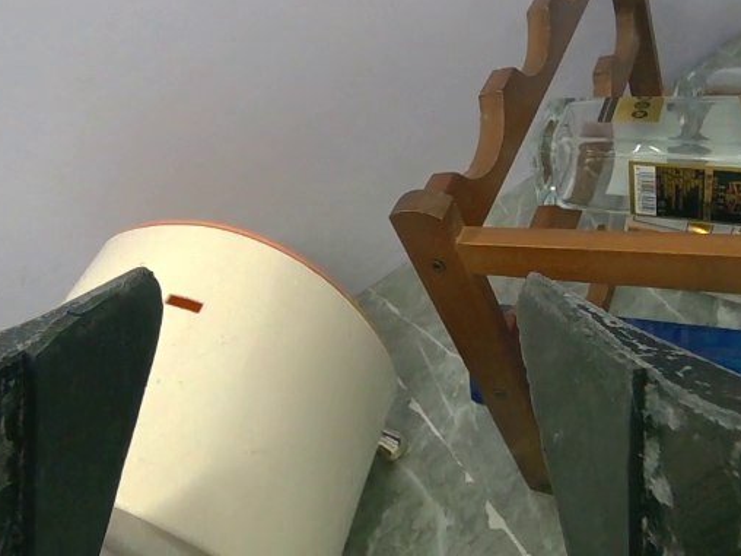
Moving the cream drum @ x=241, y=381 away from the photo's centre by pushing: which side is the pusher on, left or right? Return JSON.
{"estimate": "right"}
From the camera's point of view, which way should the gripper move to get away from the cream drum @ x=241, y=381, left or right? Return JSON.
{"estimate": "right"}
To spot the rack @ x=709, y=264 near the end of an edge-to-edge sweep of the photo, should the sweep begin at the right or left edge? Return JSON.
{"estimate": "left"}
